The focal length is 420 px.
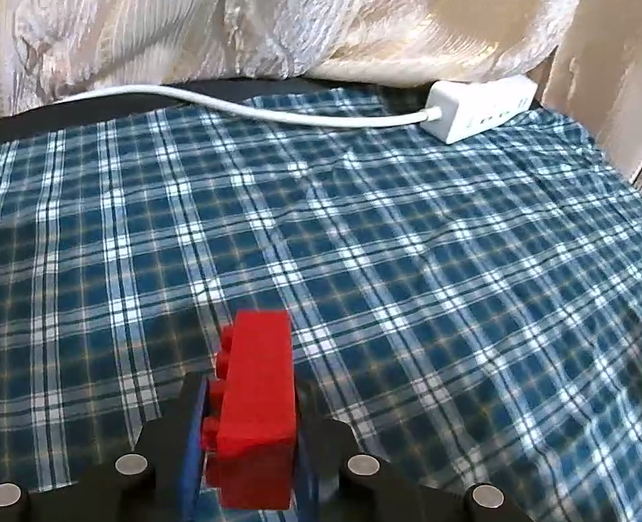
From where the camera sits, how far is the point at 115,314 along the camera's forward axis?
165 millimetres

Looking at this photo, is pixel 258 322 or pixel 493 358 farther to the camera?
pixel 493 358

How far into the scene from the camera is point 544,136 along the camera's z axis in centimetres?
38.8

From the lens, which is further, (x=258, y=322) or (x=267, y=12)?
(x=267, y=12)

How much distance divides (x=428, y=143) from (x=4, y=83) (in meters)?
0.336

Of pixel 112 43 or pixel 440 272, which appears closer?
pixel 440 272

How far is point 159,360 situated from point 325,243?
103 millimetres

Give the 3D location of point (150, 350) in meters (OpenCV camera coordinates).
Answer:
(-0.069, 0.036, 0.157)

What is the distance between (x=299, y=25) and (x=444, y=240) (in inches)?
7.00

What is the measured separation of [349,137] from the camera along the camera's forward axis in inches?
11.68

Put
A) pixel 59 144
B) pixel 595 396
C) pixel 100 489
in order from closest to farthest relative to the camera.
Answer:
1. pixel 100 489
2. pixel 595 396
3. pixel 59 144

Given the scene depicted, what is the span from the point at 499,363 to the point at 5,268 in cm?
25.0

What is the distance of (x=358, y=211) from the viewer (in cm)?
24.1

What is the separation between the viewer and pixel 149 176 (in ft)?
0.764

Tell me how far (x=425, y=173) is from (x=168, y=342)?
0.675ft

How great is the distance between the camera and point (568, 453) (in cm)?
15.7

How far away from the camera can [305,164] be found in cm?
26.4

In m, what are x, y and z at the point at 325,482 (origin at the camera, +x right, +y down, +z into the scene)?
(0.002, 0.043, 0.074)

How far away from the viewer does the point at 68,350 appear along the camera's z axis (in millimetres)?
147

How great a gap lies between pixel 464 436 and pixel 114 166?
0.243m

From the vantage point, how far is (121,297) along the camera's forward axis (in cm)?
17.1

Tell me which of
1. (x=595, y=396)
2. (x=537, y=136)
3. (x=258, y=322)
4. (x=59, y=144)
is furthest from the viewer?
(x=537, y=136)

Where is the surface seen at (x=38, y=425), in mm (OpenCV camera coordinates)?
(-104, 63, 123)
